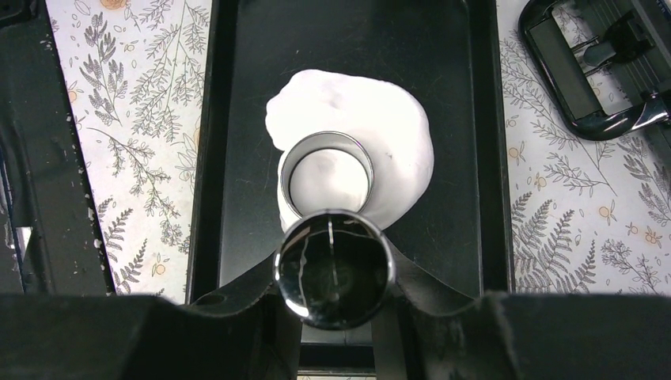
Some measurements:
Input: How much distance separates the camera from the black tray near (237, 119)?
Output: 0.295 m
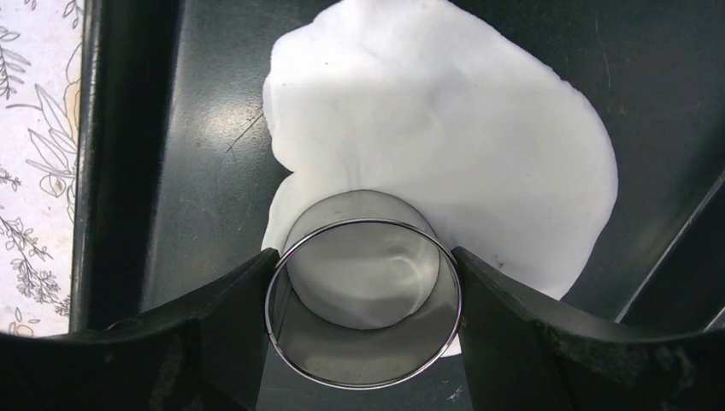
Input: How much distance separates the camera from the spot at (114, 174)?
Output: 0.135 m
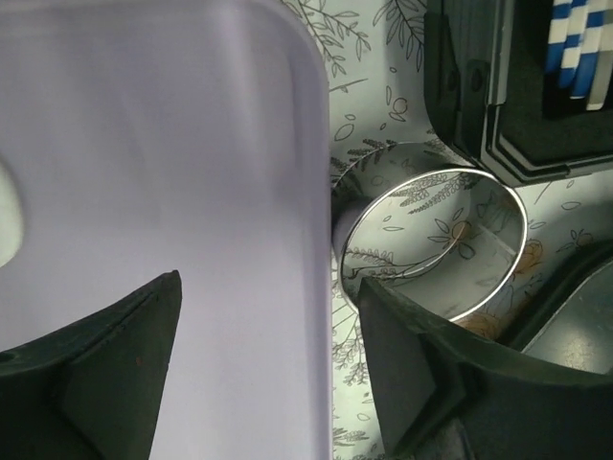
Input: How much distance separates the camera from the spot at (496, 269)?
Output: 0.175 m
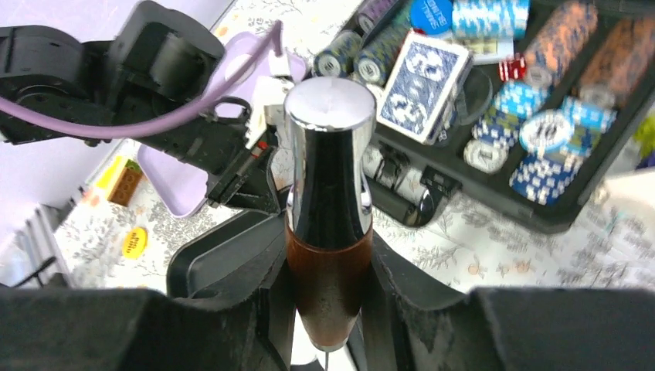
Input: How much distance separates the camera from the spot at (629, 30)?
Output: 0.277 m
